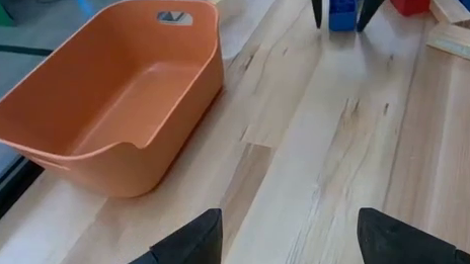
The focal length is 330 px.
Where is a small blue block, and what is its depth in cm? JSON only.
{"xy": [338, 23], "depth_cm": 37.8}
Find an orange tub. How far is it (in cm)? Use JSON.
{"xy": [99, 114], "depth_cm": 36.1}
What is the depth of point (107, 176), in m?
0.25
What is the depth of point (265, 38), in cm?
40.3
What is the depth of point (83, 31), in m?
0.33
